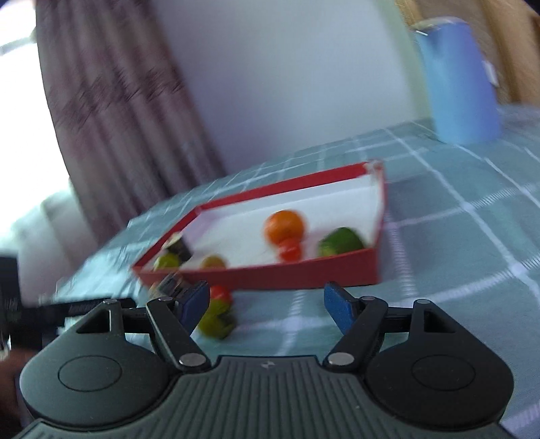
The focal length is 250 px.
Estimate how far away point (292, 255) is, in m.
0.23
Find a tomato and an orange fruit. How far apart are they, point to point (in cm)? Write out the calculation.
Tomato: pixel (289, 250), depth: about 23.4 cm
Orange fruit: pixel (284, 224), depth: about 25.2 cm
Gap in the image plane: about 2.5 cm
Depth gap = 25.2 - 23.4 = 1.8 cm
Total distance = sqrt(gap in the image plane^2 + depth gap^2) = sqrt(2.5^2 + 1.8^2) = 3.1 cm
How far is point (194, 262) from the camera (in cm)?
33.0
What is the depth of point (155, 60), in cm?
113.1
